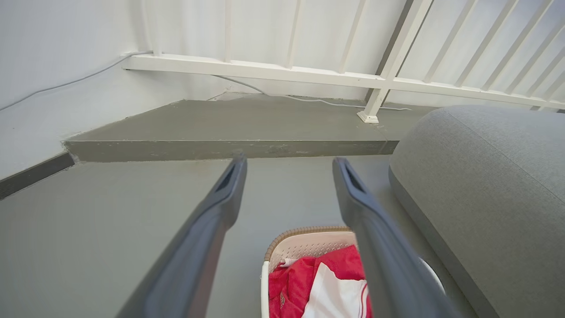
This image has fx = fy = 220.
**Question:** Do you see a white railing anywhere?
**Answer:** yes

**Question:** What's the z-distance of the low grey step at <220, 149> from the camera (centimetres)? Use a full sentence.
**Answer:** In this image, the depth of the low grey step at <220, 149> is roughly 63.3 cm.

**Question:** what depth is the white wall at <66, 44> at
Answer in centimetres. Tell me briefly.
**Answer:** The white wall at <66, 44> sits 42.1 cm from the camera.

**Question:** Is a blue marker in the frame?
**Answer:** no

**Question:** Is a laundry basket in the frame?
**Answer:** yes

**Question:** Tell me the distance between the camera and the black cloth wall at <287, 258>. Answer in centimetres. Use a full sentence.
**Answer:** I can't answer that: there isn't a black cloth wall in the photo.

